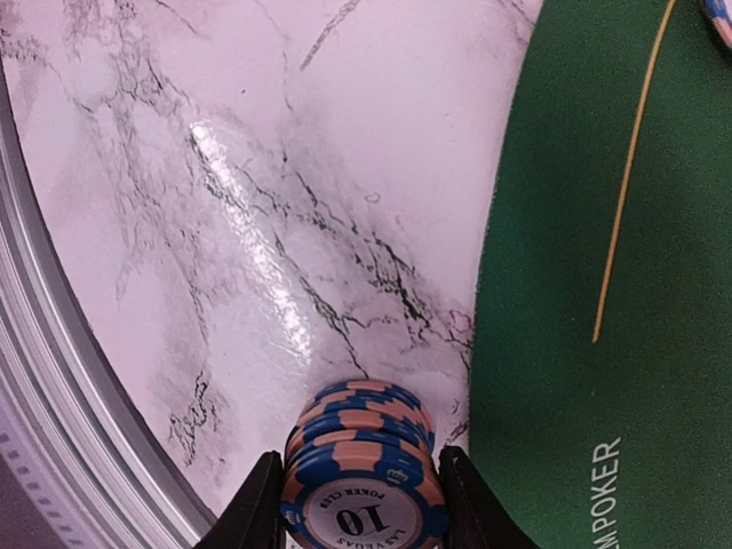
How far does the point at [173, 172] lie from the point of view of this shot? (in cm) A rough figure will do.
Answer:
11 cm
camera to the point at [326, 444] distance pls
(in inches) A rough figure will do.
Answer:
3 in
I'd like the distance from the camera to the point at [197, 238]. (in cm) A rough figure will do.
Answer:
11 cm
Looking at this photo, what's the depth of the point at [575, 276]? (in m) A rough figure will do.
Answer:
0.10 m
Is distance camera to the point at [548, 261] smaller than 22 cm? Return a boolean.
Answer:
true
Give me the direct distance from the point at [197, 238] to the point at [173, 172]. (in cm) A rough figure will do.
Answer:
2 cm
